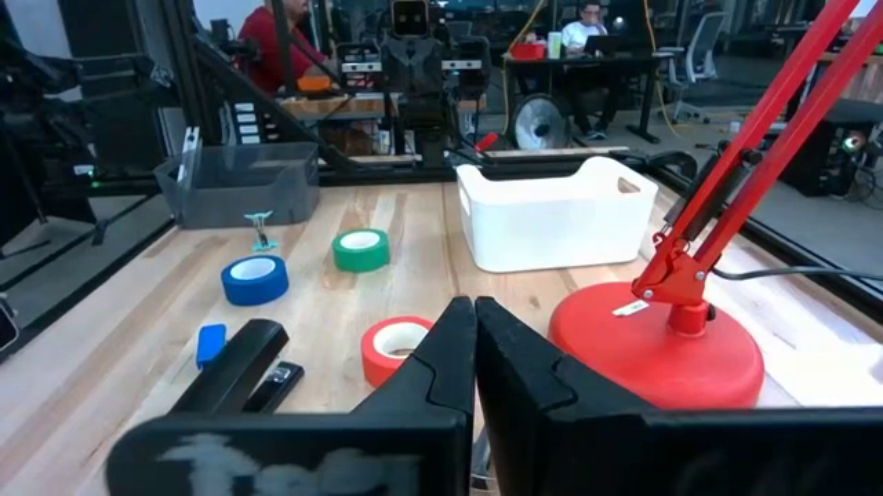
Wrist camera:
Question: Judging by the camera image, is 'the gripper is not to the left of the red tape roll' true or false?
Answer: true

Question: Seen from the camera, to align the gripper with the red tape roll, should I move the red tape roll right or left?
Answer: right

